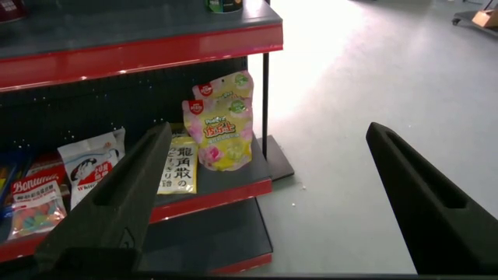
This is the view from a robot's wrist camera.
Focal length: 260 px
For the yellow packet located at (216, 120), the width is 154 millimetres.
